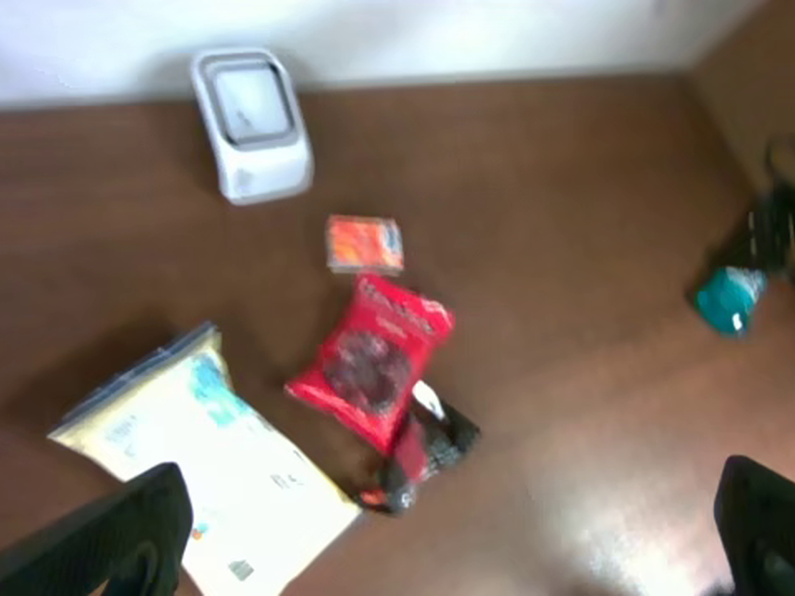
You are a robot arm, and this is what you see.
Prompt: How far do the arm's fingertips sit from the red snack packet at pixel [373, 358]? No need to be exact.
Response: roughly 17 inches

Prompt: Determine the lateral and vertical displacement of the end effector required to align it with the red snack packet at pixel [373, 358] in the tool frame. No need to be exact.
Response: 3 inches left, 8 inches down

